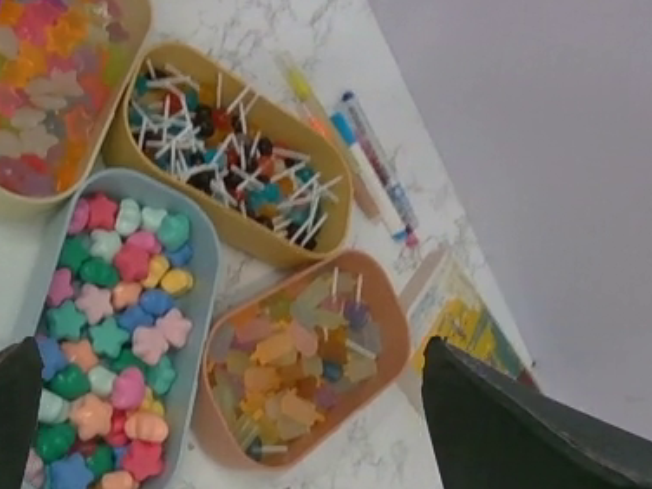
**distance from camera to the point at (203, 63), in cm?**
Approx. 45.9cm

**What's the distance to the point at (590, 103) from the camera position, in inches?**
Approx. 23.4in

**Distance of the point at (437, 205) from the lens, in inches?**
Approx. 26.5in

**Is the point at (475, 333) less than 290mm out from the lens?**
No

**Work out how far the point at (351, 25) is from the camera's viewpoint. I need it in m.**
Approx. 0.658m

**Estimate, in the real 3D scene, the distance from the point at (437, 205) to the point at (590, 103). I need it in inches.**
Approx. 6.2in

